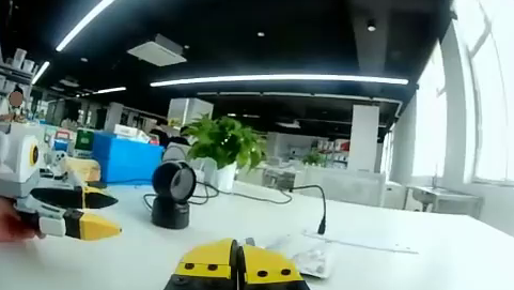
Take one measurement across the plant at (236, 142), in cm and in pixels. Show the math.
Physical size ~ 27.5 cm
Endpoints: (196, 142), (261, 142)
Size in pixels = 261 - 196 = 65 px
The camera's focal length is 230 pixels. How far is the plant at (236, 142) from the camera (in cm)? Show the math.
Distance = focal length * physical size / size in pixels = 230 * 27.5 / 65 = 97.3 cm
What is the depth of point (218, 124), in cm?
93.2
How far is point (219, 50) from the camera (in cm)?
389.8
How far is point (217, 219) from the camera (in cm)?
52.8
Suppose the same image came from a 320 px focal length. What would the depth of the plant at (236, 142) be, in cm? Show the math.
Distance = focal length * physical size / size in pixels = 320 * 27.5 / 65 = 135.4 cm
